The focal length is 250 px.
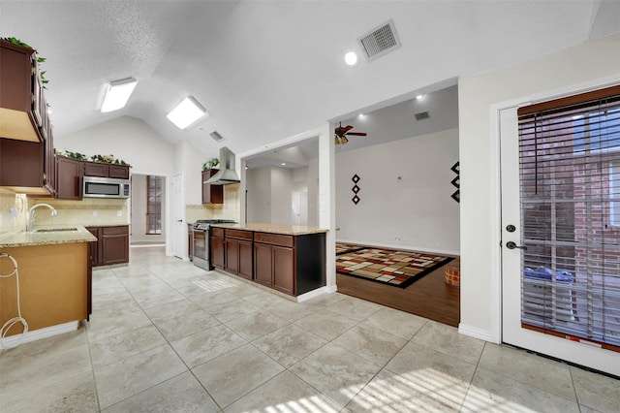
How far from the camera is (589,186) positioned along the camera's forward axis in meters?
1.86

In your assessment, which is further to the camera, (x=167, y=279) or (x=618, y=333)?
(x=167, y=279)

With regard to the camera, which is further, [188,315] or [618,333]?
[188,315]

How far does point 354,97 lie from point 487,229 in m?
2.06

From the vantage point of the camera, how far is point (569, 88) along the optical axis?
1907 mm

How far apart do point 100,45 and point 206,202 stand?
12.6 ft

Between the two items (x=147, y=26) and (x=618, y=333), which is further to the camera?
(x=147, y=26)

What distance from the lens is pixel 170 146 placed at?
675 centimetres

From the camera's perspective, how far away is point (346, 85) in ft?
9.81

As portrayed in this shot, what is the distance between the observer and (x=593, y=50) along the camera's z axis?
1.83 meters

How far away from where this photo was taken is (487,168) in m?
2.26

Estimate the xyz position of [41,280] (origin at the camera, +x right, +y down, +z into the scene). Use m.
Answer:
(-2.59, 0.71, 2.39)

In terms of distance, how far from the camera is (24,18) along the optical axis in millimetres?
1911

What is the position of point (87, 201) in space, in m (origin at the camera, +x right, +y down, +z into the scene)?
(-4.90, -0.12, 5.45)

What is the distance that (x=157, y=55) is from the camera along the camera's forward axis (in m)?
3.42

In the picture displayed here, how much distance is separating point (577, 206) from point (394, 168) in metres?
5.39

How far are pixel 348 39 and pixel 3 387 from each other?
3.94 metres

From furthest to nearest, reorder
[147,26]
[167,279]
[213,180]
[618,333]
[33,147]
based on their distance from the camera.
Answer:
[213,180]
[167,279]
[147,26]
[33,147]
[618,333]

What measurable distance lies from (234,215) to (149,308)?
2961 mm

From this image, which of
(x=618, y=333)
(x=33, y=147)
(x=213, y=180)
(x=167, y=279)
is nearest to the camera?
(x=618, y=333)

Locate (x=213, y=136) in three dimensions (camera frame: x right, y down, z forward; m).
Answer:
(-2.09, -1.52, 5.37)

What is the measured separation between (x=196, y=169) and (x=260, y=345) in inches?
207

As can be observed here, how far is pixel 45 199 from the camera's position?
4848 millimetres
